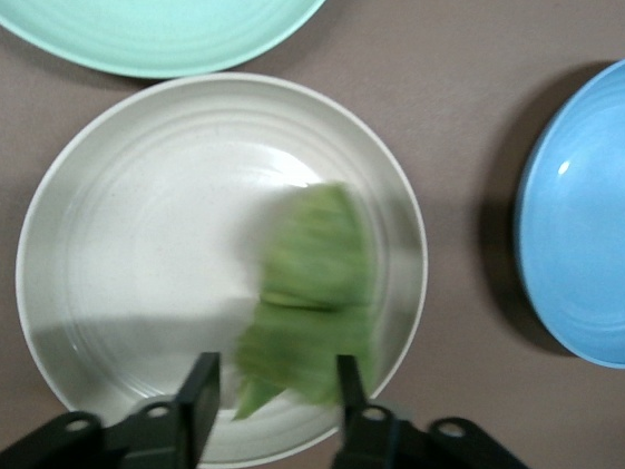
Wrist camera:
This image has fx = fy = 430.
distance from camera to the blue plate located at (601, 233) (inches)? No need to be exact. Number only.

11

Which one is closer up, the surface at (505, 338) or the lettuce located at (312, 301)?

lettuce located at (312, 301)

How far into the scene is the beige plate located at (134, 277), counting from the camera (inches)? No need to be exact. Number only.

8

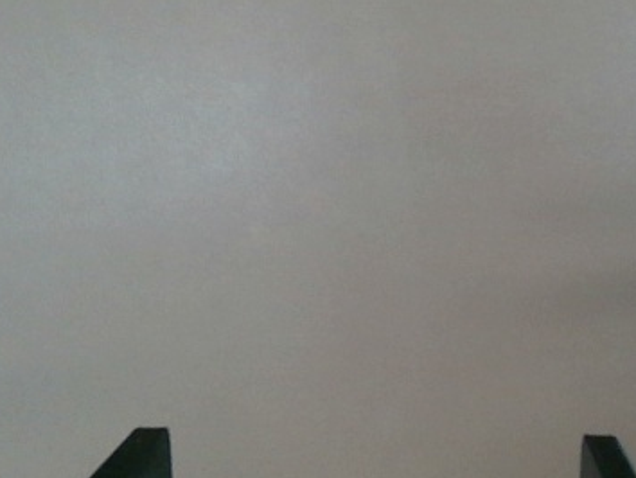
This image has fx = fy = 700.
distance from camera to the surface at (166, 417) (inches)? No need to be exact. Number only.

27

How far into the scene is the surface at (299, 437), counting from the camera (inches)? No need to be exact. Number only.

26

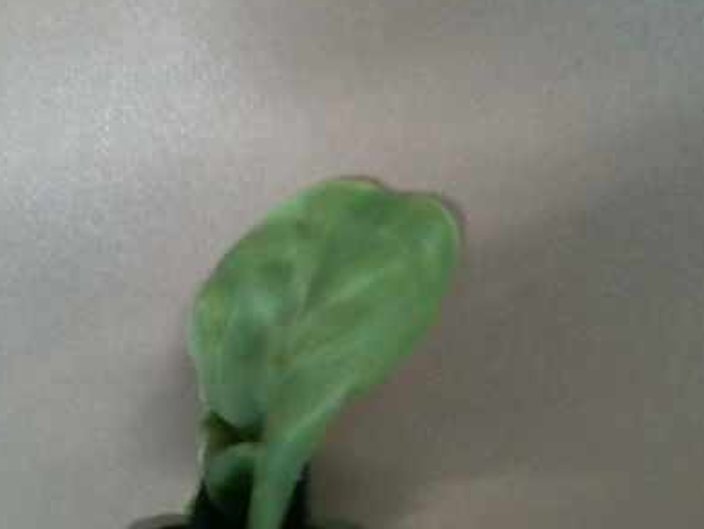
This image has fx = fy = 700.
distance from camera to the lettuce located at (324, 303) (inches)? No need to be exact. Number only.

6

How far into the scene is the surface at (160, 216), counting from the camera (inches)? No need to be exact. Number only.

6

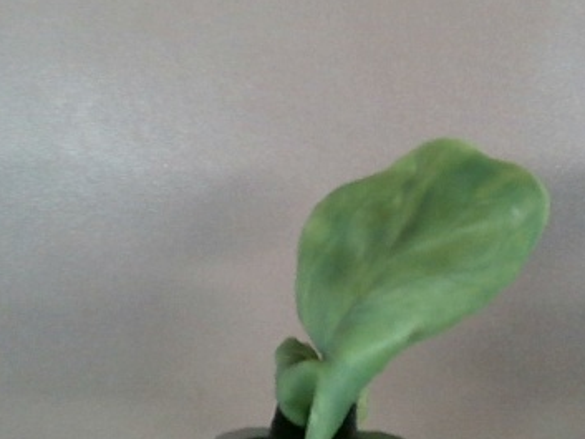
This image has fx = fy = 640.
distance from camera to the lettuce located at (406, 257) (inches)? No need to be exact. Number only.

6

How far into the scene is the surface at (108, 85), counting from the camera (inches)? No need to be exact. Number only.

11

